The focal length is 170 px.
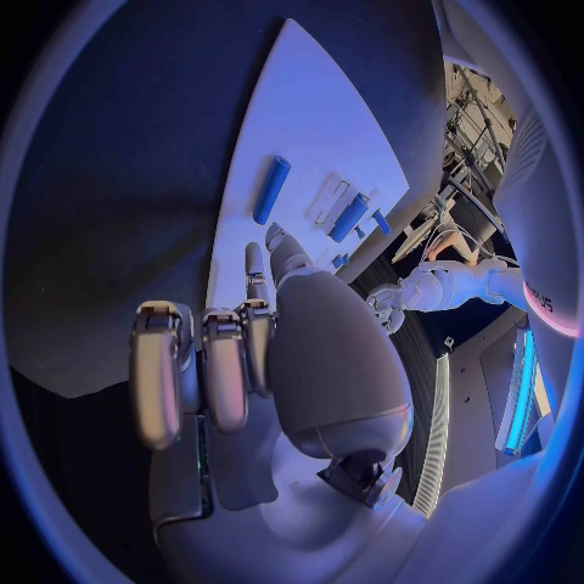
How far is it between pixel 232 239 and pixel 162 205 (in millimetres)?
76

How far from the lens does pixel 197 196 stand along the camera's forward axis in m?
0.109

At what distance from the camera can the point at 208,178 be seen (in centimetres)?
10.3

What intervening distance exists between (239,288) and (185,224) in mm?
133

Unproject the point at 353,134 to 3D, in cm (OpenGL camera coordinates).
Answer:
(6.6, 12.7, -12.8)

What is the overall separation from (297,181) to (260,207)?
0.151 feet

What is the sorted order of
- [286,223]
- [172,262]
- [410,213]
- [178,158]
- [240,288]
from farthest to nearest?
[410,213] > [240,288] > [286,223] > [172,262] > [178,158]

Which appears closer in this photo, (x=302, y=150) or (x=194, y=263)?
(x=302, y=150)

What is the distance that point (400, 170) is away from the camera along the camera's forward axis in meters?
0.224

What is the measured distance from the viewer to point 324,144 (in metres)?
0.125

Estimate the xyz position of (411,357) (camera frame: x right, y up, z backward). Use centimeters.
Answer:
(150.9, -63.7, -159.4)

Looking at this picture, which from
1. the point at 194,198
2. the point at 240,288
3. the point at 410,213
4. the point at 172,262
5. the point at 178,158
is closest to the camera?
the point at 178,158

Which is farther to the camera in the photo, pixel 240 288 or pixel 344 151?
pixel 240 288

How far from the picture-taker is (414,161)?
0.721 feet

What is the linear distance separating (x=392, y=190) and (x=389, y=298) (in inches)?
9.70

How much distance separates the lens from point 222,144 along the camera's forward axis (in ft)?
0.295

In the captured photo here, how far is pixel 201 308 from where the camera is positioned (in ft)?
0.758

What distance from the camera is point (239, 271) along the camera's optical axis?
211 mm

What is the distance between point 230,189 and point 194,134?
4.5 cm

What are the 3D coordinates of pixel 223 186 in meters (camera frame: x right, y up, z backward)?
(-0.051, 0.067, -0.115)

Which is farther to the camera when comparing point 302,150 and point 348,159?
point 348,159

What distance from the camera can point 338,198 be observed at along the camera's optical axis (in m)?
0.182

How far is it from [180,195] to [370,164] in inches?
8.59
